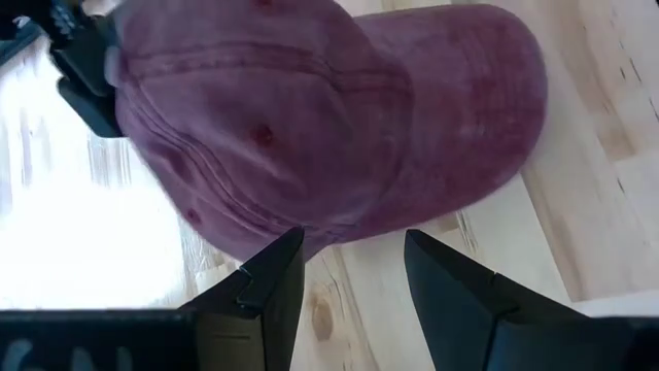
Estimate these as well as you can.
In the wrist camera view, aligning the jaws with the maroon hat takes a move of 1 cm left and 3 cm up.
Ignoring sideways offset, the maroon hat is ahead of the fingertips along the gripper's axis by 6 cm.
